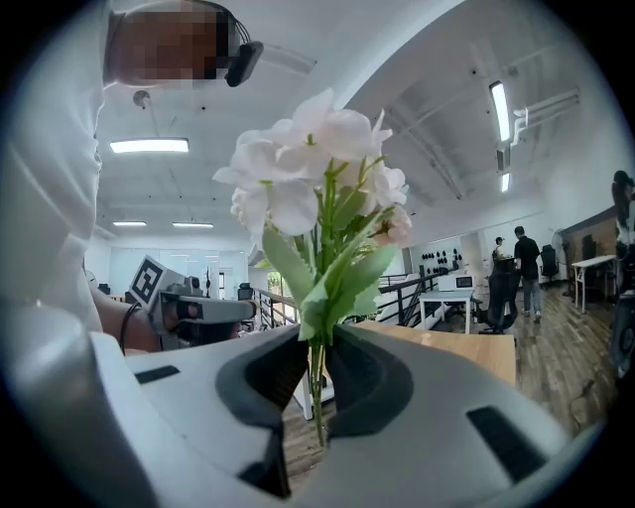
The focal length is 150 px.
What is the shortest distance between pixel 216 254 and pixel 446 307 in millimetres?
6900

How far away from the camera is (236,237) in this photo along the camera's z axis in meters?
5.12

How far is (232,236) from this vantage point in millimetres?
5065

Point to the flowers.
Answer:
(317, 169)

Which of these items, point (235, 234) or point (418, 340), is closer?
point (418, 340)

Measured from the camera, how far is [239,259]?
209.53 inches

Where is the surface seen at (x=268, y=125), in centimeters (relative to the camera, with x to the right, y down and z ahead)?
(-79.6, -207.9, 197.2)

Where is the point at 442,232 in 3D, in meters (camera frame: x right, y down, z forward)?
(4.817, -0.733, 4.764)

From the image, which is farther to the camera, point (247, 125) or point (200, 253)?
point (200, 253)

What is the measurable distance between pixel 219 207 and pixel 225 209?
0.23 meters

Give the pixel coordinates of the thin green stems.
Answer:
(315,396)

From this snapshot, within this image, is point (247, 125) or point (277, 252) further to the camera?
point (247, 125)

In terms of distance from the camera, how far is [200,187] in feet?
10.52

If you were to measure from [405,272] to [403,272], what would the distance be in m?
0.10

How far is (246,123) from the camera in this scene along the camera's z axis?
72.96 inches

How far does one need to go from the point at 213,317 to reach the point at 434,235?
22.609ft

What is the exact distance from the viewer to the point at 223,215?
491.4 cm

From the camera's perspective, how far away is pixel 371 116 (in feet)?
5.76

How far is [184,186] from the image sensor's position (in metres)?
2.98
